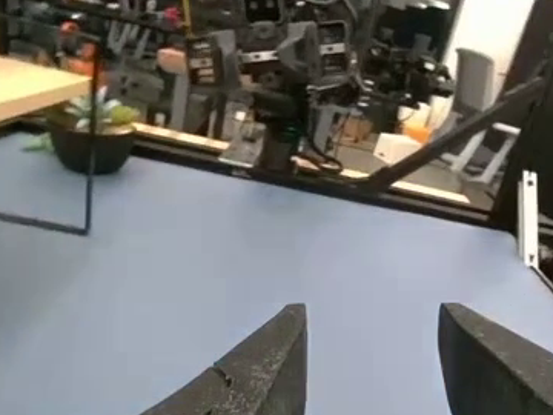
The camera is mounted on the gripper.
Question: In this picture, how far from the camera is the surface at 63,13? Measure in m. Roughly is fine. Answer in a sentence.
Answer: From where the picture was taken, the surface at 63,13 is about 3.24 m away.

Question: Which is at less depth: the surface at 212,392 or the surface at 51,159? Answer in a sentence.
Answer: Of the surface at 212,392 and the surface at 51,159, the shallower in depth is the surface at 212,392.

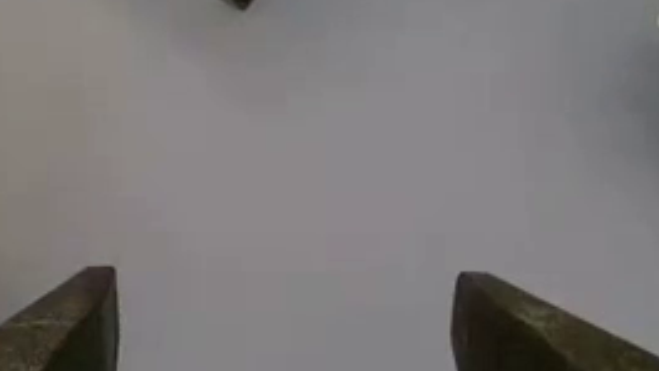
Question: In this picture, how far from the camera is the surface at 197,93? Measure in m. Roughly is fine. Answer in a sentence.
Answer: From where the picture was taken, the surface at 197,93 is about 0.31 m away.

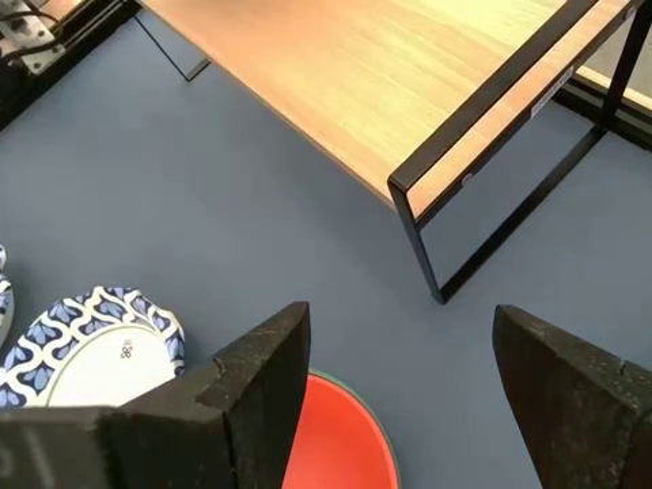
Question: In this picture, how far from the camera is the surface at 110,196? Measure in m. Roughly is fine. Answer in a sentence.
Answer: From where the picture was taken, the surface at 110,196 is about 0.52 m away.

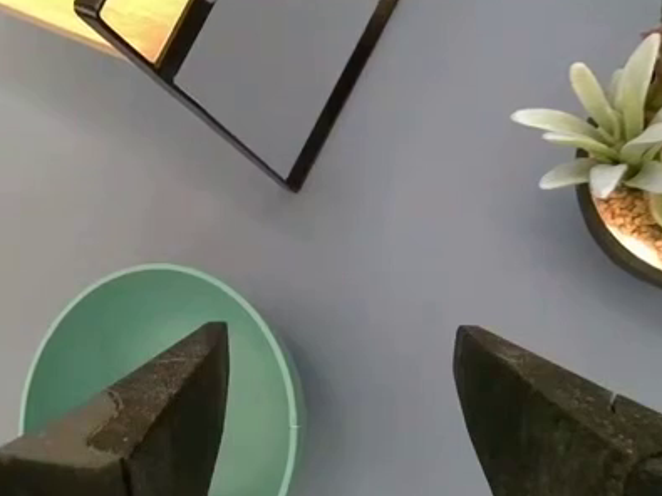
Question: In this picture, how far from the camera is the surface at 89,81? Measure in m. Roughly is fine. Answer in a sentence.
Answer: From where the picture was taken, the surface at 89,81 is about 0.41 m away.

